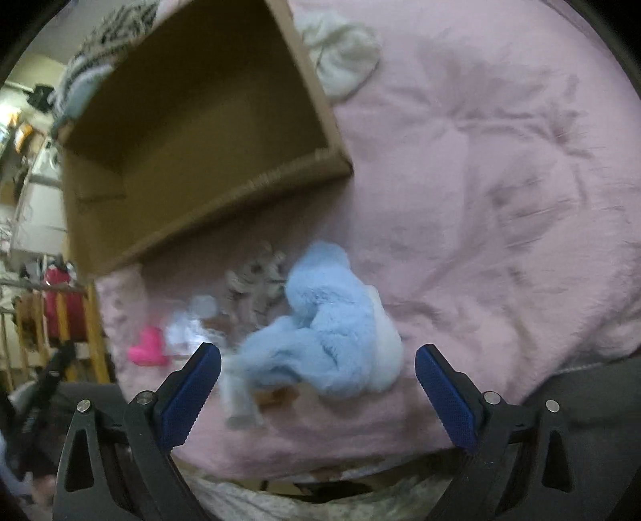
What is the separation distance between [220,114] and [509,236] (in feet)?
0.878

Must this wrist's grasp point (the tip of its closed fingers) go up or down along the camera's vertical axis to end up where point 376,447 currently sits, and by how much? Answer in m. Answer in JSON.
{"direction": "down", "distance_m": 0.072}

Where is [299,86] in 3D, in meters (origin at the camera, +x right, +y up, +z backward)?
(-0.017, 0.168, -0.169)

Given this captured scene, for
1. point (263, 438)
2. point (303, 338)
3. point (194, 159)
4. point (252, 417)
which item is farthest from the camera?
point (194, 159)

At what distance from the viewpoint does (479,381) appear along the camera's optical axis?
11.5 cm

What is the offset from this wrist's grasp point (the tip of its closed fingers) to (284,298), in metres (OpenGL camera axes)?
(-0.027, 0.021, -0.050)

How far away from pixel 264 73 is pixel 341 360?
24.5 centimetres

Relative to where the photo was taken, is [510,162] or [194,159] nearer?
[510,162]

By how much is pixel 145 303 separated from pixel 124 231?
10.0cm

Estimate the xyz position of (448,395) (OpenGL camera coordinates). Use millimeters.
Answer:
(48, -43, -75)

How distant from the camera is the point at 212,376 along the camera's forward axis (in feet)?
0.322

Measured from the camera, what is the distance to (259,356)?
112mm

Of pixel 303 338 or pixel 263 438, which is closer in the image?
pixel 303 338

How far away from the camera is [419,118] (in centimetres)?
16.4

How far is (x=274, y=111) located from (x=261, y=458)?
0.288m

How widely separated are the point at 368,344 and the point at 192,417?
0.268 ft

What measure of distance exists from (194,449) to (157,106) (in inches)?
14.99

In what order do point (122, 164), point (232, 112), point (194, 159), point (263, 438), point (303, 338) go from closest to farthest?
point (303, 338)
point (263, 438)
point (232, 112)
point (194, 159)
point (122, 164)

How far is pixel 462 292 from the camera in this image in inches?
5.41

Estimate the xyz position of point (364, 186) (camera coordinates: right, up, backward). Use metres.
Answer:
(0.032, 0.064, -0.163)

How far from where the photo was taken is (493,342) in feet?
0.400

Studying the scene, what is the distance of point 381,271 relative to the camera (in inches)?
6.04

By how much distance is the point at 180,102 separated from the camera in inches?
7.57

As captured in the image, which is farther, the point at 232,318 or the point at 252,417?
the point at 232,318

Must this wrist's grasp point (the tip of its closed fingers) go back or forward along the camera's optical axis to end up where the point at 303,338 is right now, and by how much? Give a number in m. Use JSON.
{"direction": "back", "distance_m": 0.020}

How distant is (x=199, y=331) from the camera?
17.6 centimetres

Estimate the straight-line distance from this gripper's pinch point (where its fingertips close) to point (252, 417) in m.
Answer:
0.064
